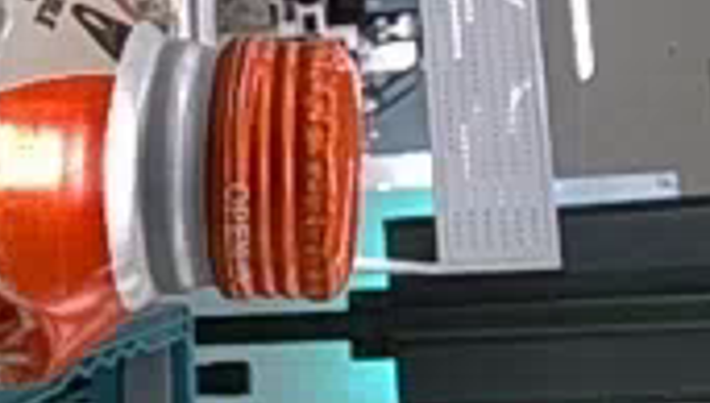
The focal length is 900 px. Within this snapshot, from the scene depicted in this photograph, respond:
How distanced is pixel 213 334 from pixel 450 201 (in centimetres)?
45.0

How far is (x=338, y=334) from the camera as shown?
1473 mm

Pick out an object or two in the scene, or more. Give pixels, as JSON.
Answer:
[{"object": "orange-and-white bottle", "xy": [35, 172]}]

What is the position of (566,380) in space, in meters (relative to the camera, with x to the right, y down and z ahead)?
(0.338, 0.290, 1.547)

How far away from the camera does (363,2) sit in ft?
29.059

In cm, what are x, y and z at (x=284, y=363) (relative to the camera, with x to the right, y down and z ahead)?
(-18.3, 40.0, 225.5)

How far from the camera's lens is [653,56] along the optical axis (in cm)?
500.2

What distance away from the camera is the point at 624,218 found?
160.2 centimetres

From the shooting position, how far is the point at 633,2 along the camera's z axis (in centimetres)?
534.4

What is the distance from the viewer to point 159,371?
0.499 m

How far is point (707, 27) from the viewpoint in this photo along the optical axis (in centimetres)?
431.8

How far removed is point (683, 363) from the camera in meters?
1.535
